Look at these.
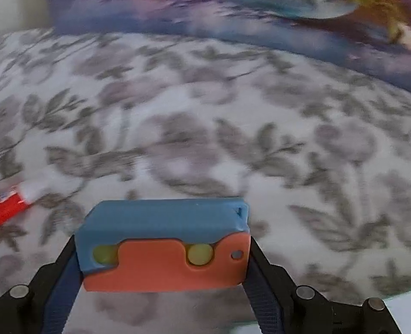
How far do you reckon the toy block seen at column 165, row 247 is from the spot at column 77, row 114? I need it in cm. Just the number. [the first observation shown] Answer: 18.7
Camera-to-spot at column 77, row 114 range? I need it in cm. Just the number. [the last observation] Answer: 22.5
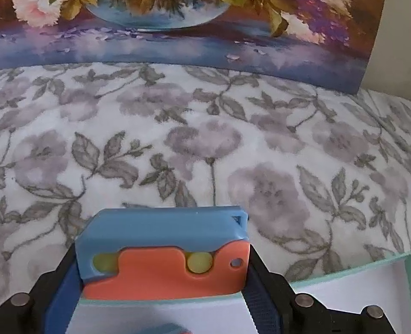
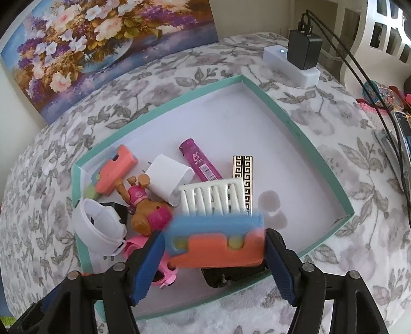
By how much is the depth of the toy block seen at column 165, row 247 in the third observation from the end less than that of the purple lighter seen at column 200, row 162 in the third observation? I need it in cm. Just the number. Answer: 9.2
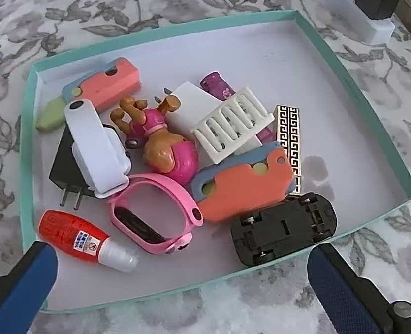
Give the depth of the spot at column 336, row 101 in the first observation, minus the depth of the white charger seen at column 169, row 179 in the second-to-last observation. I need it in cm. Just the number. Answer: 8.3
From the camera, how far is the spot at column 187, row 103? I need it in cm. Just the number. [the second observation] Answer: 27.0
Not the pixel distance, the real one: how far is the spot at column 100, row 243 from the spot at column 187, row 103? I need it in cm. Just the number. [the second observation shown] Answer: 20.6
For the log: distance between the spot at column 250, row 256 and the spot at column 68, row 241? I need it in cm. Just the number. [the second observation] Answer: 14.2
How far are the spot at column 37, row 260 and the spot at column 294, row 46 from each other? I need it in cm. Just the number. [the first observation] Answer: 33.5
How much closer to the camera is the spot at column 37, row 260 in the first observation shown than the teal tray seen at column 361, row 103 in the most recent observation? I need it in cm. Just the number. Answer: 9.1
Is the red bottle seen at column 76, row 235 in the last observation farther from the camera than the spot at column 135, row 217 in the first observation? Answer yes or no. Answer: Yes.
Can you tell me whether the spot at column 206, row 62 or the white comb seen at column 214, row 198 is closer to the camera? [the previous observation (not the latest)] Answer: white comb seen at column 214, row 198
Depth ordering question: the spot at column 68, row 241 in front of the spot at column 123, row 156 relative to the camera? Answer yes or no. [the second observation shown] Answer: Yes.
